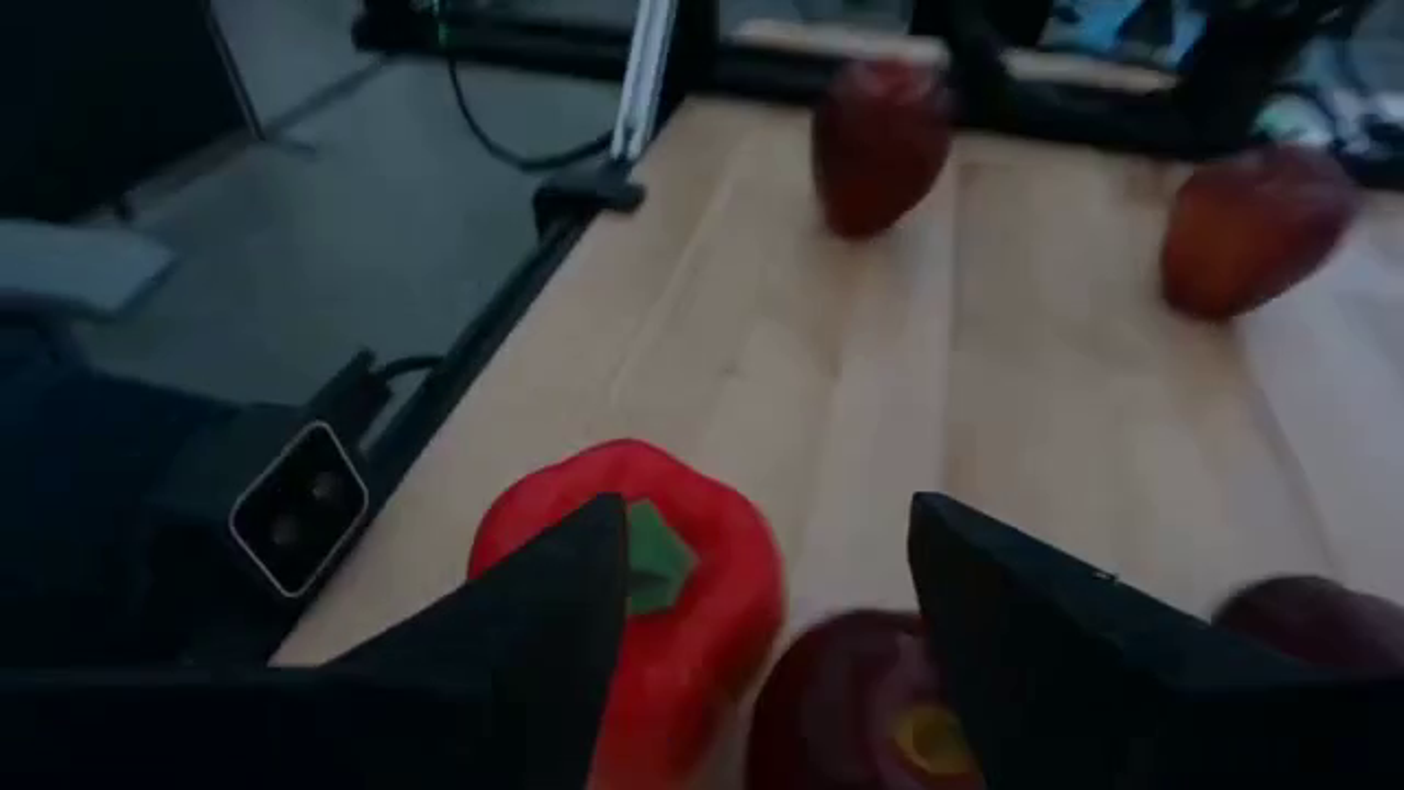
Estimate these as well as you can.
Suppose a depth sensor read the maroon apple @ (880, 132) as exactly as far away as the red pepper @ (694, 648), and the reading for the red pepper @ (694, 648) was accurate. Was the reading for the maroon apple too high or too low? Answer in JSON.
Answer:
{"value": "too low"}
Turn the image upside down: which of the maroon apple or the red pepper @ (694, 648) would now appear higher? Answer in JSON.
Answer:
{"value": "the red pepper"}
